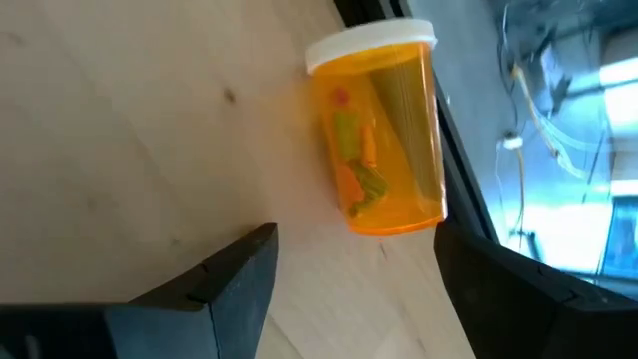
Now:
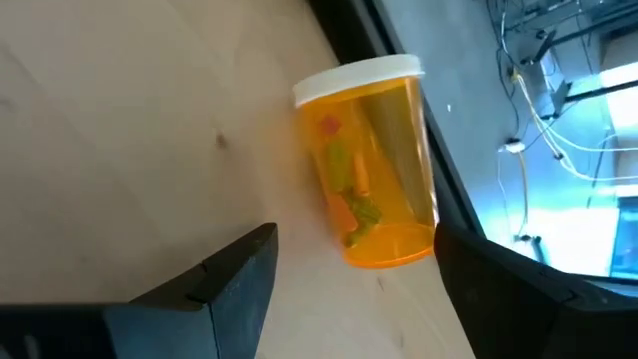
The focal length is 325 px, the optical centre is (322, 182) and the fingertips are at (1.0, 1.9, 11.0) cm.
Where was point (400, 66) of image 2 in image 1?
[413, 30]
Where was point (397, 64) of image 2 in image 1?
[410, 28]
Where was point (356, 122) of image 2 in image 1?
[368, 88]
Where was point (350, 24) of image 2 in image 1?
out of view
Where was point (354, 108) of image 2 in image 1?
[367, 73]
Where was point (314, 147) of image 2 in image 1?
[323, 113]
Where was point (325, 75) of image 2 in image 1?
[338, 37]
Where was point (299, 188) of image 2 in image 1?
[307, 156]
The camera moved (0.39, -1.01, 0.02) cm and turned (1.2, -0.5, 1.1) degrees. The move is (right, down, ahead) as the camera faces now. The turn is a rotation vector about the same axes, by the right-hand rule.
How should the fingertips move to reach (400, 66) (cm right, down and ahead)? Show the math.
In image 1: (413, 30)
Lens distortion: small
Corrected for the turn = (413, 30) rotated by (-1.2, 0.5, -1.1) degrees = (412, 36)
Parallax in y = 36 − 66 = -30 px
Pixels from centre = 36 − 182 = -146 px
Depth = (focal length × move down − pixels from centre × move ahead) ÷ parallax = (325 × (-1.01) − (-146) × 0.02) ÷ (-30) = (-328.25 − (-2.92)) ÷ (-30) = -325.33 ÷ (-30) = 10.8 cm
Right of the camera = (x − centre x) × depth ÷ focal length = (400 − 322) × 10.8 ÷ 325 = 2.6 cm
Down from the camera = (y − centre y) × depth ÷ focal length = (66 − 182) × 10.8 ÷ 325 = -3.9 cm
From the fingertips = (right, down, depth) − fingertips = (2.6, -3.9, 10.8) − (1.0, 1.9, 11.0) = (1.6, -5.8, -0.2) cm
Between the fingers? no
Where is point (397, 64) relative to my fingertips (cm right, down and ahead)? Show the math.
In image 1: (410, 28)
Lens distortion: small
Corrected for the turn = (410, 28) rotated by (-1.2, 0.5, -1.1) degrees = (409, 34)
Parallax in y = 34 − 64 = -30 px
Pixels from centre = 34 − 182 = -148 px
Depth = (focal length × move down − pixels from centre × move ahead) ÷ parallax = (325 × (-1.01) − (-148) × 0.02) ÷ (-30) = (-328.25 − (-2.96)) ÷ (-30) = -325.29 ÷ (-30) = 10.8 cm
Right of the camera = (x − centre x) × depth ÷ focal length = (397 − 322) × 10.8 ÷ 325 = 2.5 cm
Down from the camera = (y − centre y) × depth ÷ focal length = (64 − 182) × 10.8 ÷ 325 = -3.9 cm
From the fingertips = (right, down, depth) − fingertips = (2.5, -3.9, 10.8) − (1.0, 1.9, 11.0) = (1.5, -5.8, -0.2) cm
Between the fingers? no
